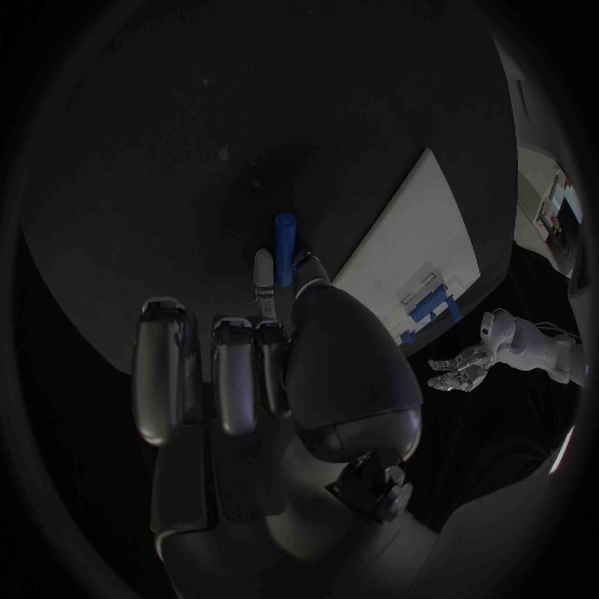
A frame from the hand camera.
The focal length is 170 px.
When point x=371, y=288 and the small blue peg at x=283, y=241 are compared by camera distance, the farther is point x=371, y=288.
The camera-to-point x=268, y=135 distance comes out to 6.7 centimeters.
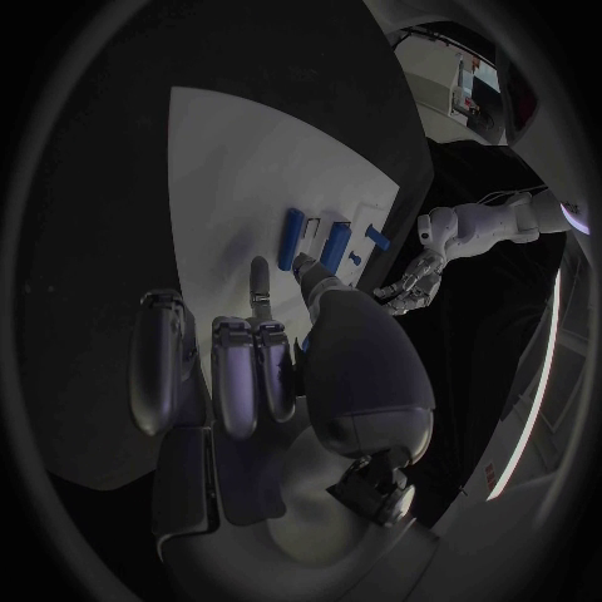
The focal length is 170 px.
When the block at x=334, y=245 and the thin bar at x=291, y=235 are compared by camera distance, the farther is the block.
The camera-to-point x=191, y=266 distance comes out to 11.0 centimeters.
